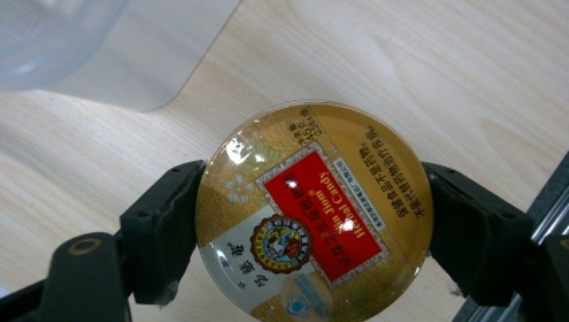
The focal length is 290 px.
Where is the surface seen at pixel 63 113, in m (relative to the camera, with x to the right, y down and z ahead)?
(-0.135, -0.030, 0.177)

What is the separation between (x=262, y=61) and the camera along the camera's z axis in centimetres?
18.0

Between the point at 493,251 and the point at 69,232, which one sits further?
the point at 69,232

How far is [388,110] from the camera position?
184mm

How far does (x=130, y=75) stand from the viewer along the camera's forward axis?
178mm

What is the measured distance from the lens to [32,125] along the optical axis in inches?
6.97

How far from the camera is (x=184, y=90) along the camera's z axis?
179 mm

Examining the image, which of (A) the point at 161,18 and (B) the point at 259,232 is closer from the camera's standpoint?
(B) the point at 259,232

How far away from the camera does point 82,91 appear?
0.18 metres

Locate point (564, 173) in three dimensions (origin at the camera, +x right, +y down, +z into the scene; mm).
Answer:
(184, 8, 189)

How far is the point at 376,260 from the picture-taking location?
74mm

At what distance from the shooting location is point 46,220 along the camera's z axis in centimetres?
18.0

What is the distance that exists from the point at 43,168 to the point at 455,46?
26.9cm

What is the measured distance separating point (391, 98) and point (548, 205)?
127 millimetres

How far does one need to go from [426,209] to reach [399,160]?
0.01 m

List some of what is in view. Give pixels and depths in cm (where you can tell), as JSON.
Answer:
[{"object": "round herbal candy tin", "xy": [314, 212], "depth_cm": 7.3}, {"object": "clear plastic storage box", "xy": [61, 40]}]

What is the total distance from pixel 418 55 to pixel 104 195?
0.707 ft
